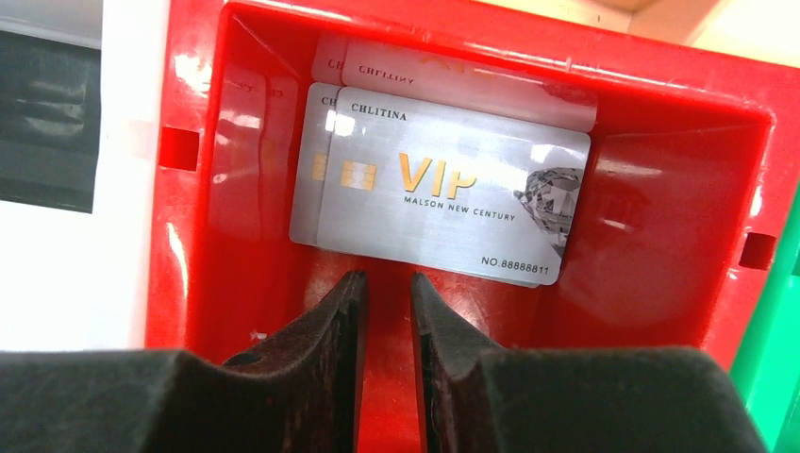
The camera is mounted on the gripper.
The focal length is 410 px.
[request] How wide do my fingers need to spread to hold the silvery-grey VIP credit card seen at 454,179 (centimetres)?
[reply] 5.3
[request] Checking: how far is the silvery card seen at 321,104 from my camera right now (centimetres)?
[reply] 13.1
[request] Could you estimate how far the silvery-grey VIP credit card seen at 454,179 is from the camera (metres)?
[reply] 0.137
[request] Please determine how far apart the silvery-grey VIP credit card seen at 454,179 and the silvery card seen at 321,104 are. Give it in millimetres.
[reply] 50
